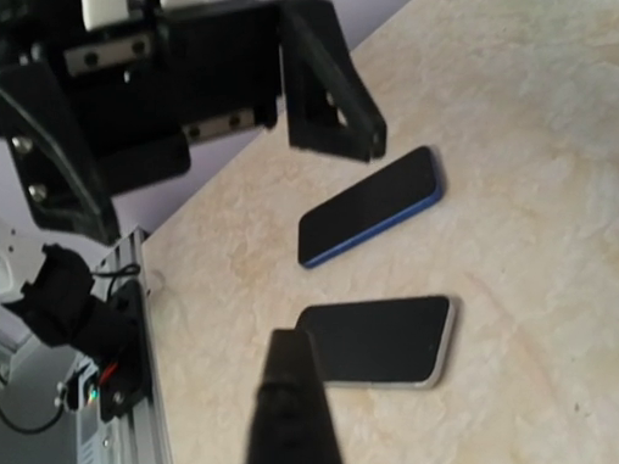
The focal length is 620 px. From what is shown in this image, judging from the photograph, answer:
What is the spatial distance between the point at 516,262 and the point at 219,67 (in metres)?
0.261

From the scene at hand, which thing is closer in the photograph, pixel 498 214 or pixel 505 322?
pixel 505 322

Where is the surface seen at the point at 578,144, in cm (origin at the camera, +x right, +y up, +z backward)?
(20.1, 6.6, -44.5)

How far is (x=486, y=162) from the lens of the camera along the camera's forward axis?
0.498 metres

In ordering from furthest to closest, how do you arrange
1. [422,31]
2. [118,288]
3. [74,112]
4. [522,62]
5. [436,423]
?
1. [118,288]
2. [422,31]
3. [522,62]
4. [436,423]
5. [74,112]

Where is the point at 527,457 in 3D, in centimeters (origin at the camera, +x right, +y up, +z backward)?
(12.4, -12.7, -33.1)

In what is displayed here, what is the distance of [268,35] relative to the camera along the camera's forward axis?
25.3cm

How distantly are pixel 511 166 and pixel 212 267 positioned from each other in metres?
0.337

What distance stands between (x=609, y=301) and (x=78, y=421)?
554 mm

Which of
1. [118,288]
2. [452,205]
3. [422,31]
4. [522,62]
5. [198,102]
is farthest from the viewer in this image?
[118,288]

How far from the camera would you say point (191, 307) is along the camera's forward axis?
647 mm

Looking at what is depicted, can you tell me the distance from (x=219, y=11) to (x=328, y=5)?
0.145ft

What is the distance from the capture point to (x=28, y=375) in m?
0.803

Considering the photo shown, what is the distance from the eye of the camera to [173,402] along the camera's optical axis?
0.567 metres

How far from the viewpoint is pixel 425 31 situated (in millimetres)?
686

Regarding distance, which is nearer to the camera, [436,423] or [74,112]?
[74,112]

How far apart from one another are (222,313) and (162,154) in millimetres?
369

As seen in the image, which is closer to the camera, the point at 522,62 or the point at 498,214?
the point at 498,214

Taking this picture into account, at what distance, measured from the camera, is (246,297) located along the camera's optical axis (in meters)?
0.594

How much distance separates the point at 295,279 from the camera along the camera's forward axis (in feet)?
1.851

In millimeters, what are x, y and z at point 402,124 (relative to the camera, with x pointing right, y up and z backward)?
(91, 105, -604)

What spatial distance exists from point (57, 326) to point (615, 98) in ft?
1.807

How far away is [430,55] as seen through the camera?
0.650 m
